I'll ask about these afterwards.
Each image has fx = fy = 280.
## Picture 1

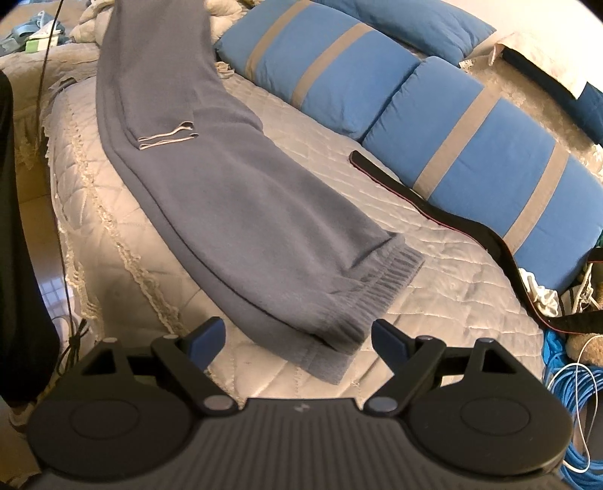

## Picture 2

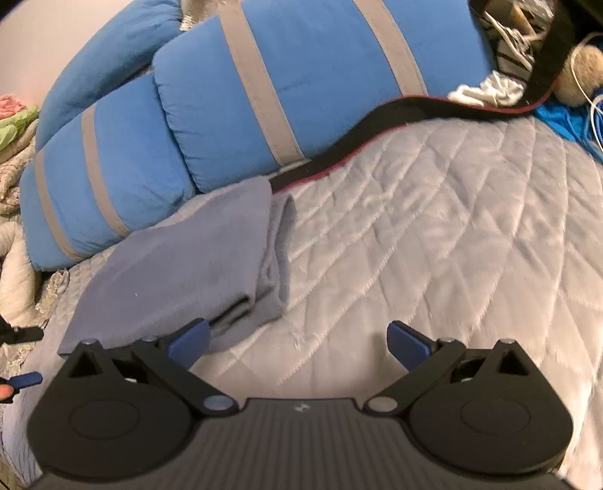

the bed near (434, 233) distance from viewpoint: 20.2 centimetres
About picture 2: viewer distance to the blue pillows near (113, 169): 45.3 centimetres
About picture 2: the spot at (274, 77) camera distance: 36.0 centimetres
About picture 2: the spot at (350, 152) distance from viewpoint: 34.8 centimetres
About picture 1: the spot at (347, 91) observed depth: 58.7 centimetres
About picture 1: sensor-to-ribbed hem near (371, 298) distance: 19.8 centimetres
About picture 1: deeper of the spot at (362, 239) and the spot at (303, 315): the spot at (362, 239)
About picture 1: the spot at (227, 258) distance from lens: 20.7 centimetres
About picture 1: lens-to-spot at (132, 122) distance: 26.1 centimetres
